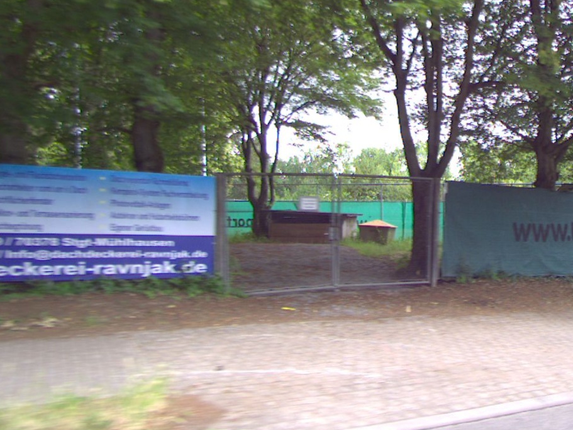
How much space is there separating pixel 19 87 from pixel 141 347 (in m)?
4.44

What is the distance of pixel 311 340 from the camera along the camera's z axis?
24.6 ft

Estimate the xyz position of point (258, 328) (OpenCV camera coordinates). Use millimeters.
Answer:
(-333, 1391, 8082)

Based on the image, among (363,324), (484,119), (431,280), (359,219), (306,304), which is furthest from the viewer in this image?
(359,219)

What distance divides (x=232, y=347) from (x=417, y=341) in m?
2.23

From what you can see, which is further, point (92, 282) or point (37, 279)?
point (92, 282)

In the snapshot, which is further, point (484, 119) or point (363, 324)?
point (484, 119)

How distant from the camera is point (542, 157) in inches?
542

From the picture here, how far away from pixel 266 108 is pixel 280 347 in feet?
61.3

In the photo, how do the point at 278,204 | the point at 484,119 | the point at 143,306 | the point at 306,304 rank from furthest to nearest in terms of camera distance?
the point at 278,204, the point at 484,119, the point at 306,304, the point at 143,306

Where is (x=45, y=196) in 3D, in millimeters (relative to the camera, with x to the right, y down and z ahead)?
(-3398, -248, 9905)

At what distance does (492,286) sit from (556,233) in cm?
293

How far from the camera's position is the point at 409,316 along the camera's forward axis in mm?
8903

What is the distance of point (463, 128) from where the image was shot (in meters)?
15.6

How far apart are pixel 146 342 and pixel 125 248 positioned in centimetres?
316

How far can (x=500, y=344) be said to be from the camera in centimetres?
738

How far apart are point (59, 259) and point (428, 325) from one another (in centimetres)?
551

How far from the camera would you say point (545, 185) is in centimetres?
1298

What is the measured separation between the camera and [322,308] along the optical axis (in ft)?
31.1

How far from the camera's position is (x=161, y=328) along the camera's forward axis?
8139mm

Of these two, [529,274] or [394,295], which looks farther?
[529,274]

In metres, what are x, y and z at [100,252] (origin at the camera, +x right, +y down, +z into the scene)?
(-2.73, 0.56, 10.13)

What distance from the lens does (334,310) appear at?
938 centimetres
